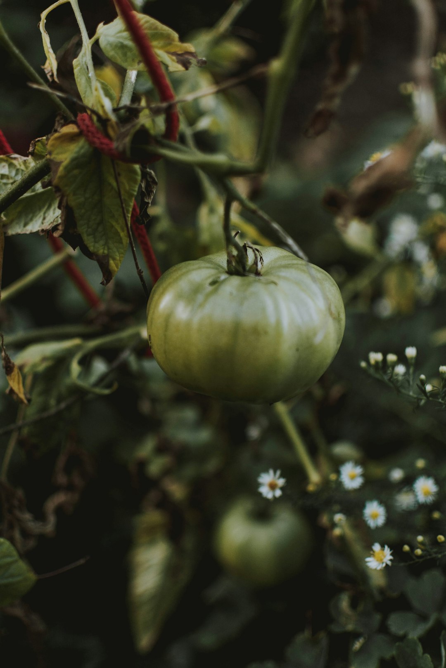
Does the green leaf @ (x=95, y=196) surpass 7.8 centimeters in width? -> No
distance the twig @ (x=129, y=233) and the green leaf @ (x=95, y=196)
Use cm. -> 2.2
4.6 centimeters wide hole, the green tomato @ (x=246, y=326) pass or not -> No
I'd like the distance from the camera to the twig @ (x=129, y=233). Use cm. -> 30.8
